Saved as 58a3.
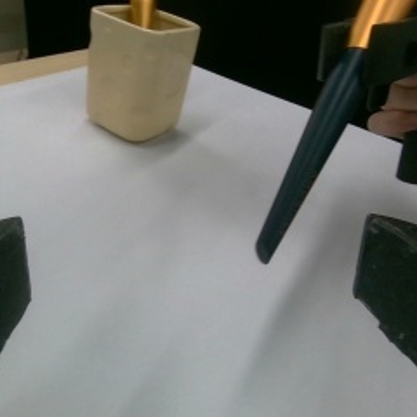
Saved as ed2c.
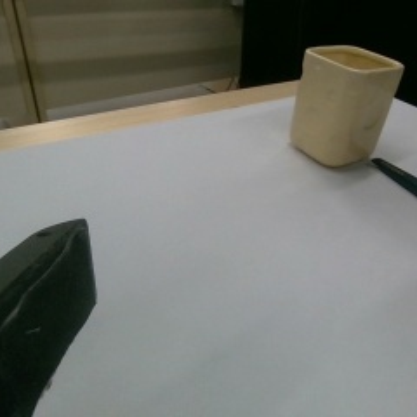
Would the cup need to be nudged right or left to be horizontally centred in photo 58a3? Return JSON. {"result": "right"}
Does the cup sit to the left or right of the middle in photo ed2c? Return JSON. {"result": "right"}
